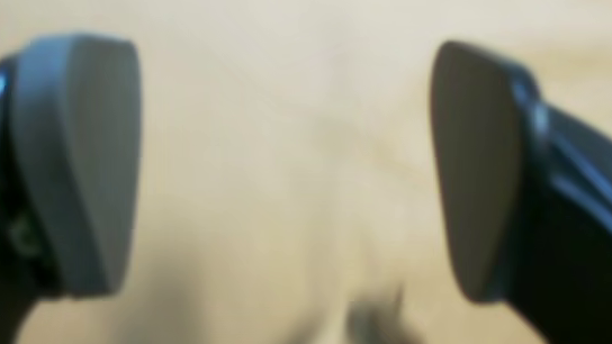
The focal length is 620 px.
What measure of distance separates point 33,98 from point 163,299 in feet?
0.375

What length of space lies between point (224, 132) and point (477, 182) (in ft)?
0.413

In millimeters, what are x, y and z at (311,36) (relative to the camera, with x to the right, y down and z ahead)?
(2, -51, 228)

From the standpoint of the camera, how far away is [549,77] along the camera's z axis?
23.8 centimetres

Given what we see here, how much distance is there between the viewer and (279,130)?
0.687ft

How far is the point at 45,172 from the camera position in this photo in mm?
78

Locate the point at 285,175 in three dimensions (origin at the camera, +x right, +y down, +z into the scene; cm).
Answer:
(-0.7, 0.1, 20.3)

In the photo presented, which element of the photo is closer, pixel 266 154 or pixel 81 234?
pixel 81 234

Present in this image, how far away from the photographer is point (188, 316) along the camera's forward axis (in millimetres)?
180

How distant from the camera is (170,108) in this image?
20.5 centimetres

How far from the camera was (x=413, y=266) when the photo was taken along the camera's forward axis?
7.78 inches

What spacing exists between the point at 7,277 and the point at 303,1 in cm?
17.5

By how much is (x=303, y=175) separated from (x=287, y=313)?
4.5 centimetres

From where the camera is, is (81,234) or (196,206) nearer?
(81,234)

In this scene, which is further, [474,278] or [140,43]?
[140,43]

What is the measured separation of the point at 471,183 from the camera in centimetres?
9.4

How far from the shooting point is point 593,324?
75mm

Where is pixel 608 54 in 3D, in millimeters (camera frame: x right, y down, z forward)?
(121, -47, 249)

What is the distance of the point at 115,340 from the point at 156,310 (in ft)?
0.045

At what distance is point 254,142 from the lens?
20.6 centimetres
